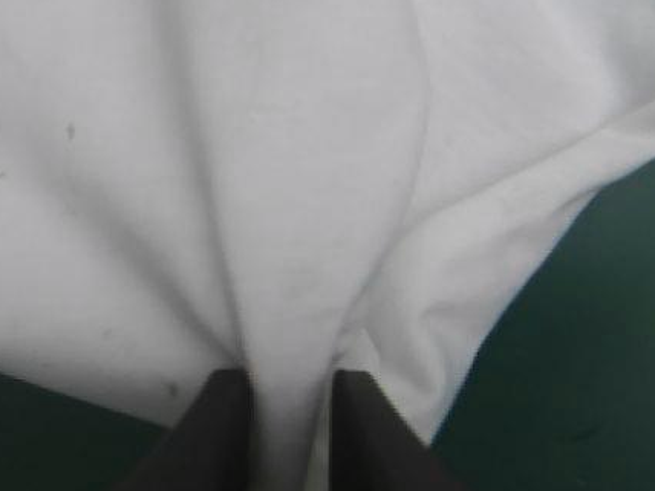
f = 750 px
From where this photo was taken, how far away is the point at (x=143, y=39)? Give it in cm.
Approx. 15.5 centimeters
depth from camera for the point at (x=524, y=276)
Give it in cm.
Approx. 16.1 centimeters
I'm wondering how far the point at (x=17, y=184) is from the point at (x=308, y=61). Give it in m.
Approx. 0.071 meters
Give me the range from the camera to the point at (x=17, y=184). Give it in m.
Approx. 0.162 meters
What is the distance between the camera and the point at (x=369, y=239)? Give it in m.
Approx. 0.140 meters
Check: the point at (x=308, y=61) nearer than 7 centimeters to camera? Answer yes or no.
No
